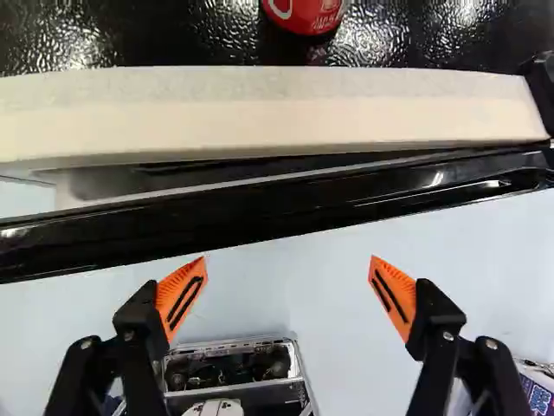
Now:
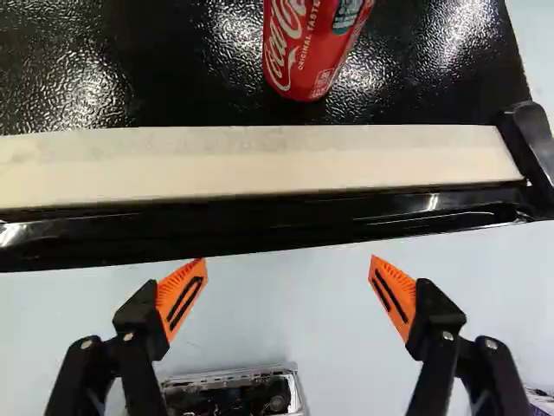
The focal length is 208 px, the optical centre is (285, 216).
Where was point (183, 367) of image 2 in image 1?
[189, 336]
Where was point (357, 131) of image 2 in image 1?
[371, 75]
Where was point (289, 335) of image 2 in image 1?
[289, 307]
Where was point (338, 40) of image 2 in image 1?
out of view
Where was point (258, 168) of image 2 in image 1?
[254, 118]
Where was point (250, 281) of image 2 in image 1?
[251, 256]
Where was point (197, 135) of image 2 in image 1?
[182, 78]
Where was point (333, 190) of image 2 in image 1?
[341, 145]
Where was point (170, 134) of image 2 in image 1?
[149, 77]
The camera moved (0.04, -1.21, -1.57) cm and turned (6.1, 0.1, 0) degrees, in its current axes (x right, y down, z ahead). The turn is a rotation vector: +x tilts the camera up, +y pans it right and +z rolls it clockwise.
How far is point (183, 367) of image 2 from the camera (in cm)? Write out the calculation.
In image 1: (189, 336)
Lens distortion: small
Without the rotation = (189, 336) rotated by (-6.1, -0.1, 0) degrees = (182, 368)
Disparity in x = 182 − 183 = -1 px, too small to triangulate
Depth ≈ 83.2 cm
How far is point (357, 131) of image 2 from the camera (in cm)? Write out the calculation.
In image 1: (371, 75)
Lens distortion: small
Without the rotation = (371, 75) rotated by (-6.1, -0.1, 0) degrees = (365, 105)
Disparity in y = 105 − 131 = -26 px
Pixels from centre = 105 − 216 = -111 px
Depth = (focal length × move down − pixels from centre × move ahead) ÷ disparity = (208 × (-1.21) − (-111) × (-1.57)) ÷ (-26) = (-251.68 − 174.27) ÷ (-26) = -425.95 ÷ (-26) = 16.4 cm
